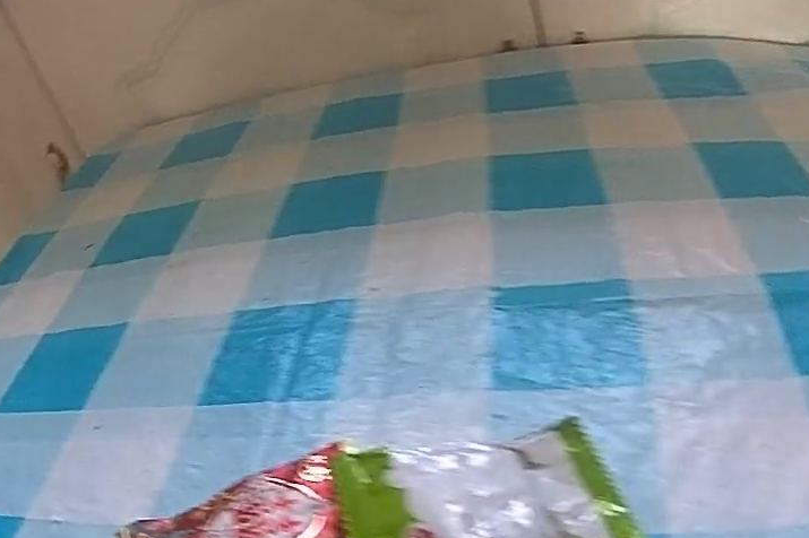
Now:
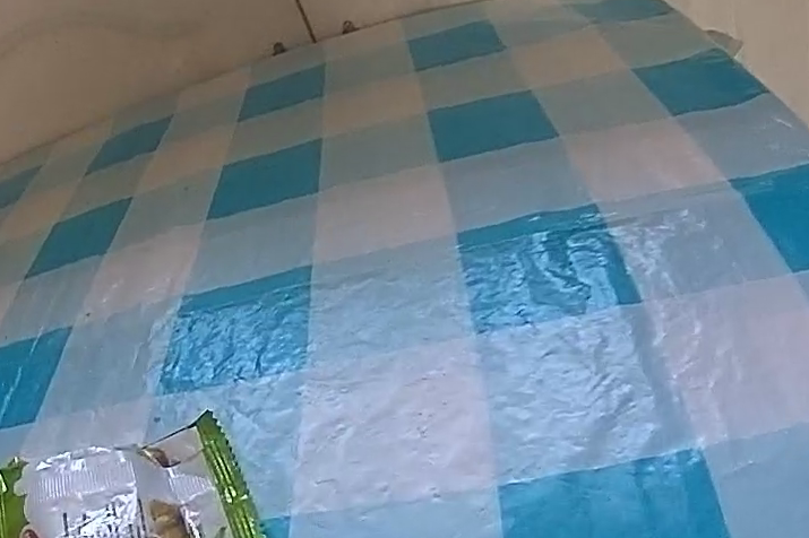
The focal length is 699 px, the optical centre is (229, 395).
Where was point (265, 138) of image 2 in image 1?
[527, 136]
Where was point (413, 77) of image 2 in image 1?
[664, 104]
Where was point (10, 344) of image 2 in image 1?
[272, 307]
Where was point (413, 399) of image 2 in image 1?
[760, 431]
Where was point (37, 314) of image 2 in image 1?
[301, 280]
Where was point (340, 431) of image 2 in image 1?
[700, 453]
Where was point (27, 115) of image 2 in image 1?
[229, 68]
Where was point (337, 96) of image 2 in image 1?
[592, 108]
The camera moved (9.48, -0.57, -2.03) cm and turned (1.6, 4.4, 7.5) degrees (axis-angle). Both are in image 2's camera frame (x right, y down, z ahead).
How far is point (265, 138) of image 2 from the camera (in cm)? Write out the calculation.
Match in image 1: (527, 136)
Lens distortion: too large to triangulate
Estimated depth ≈ 36.6 cm
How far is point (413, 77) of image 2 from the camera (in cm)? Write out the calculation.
Match in image 1: (664, 104)
Lens distortion: too large to triangulate
Estimated depth ≈ 35.3 cm
